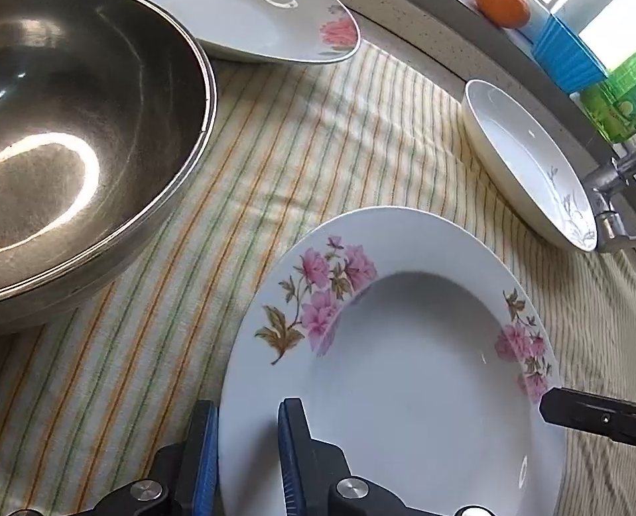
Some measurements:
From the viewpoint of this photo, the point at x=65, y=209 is 12 centimeters away.
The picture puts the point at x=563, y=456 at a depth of 18 centimeters.
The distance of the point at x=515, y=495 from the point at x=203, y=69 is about 24 centimeters.
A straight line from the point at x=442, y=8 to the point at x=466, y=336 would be 41 centimeters long.
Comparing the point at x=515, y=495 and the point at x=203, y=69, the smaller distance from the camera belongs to the point at x=203, y=69.
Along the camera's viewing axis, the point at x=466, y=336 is 20 centimeters out.
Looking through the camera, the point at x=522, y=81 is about 46 centimeters away.
